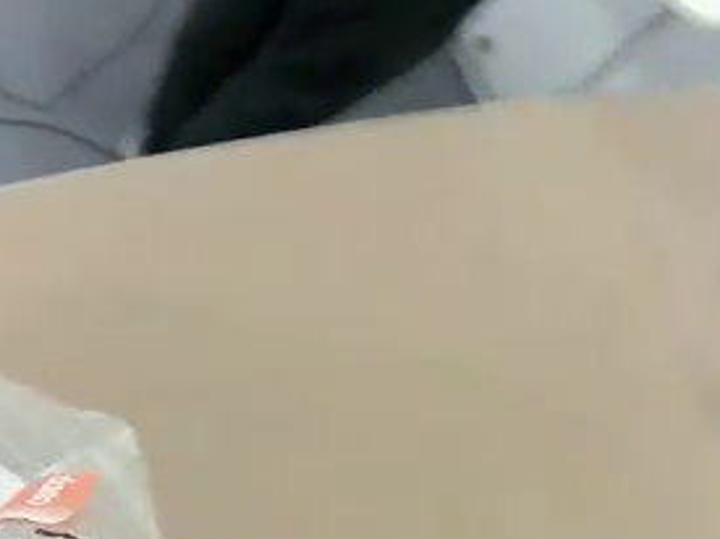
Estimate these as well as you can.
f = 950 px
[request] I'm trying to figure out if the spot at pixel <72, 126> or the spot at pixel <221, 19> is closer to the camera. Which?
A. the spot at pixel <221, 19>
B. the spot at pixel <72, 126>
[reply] A.
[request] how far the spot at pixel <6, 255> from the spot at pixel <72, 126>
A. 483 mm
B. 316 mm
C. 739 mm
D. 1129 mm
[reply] D.
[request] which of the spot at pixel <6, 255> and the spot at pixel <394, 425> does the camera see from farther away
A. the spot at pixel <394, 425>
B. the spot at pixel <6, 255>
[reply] A.
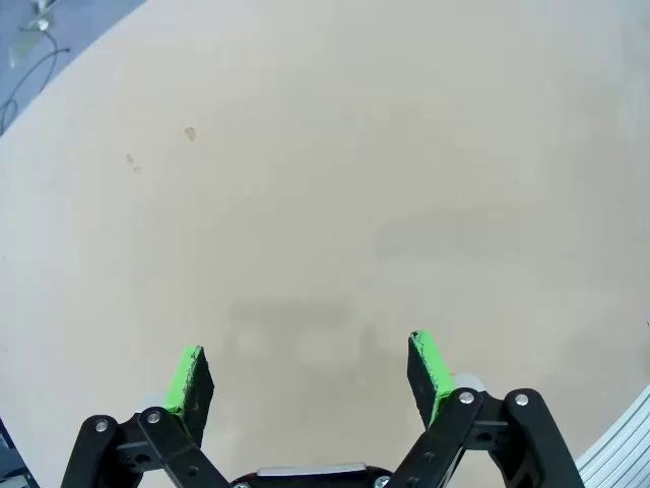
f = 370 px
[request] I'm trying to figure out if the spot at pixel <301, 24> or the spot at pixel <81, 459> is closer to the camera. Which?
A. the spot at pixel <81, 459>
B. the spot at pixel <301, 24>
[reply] A.
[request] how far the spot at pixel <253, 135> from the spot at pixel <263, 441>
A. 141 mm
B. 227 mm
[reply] B.
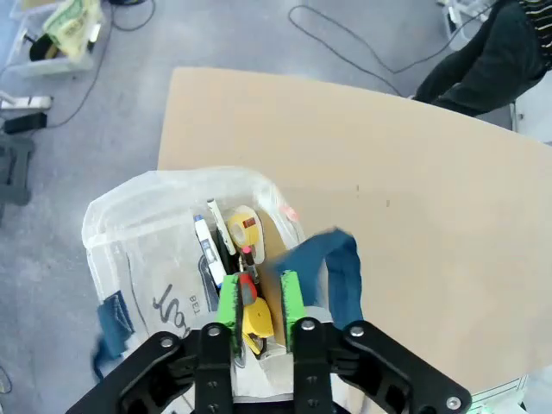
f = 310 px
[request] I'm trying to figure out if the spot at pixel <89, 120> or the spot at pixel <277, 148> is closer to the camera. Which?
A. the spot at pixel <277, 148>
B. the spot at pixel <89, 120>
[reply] A.
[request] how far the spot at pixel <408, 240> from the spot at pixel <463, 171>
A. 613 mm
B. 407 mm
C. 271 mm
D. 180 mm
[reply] D.
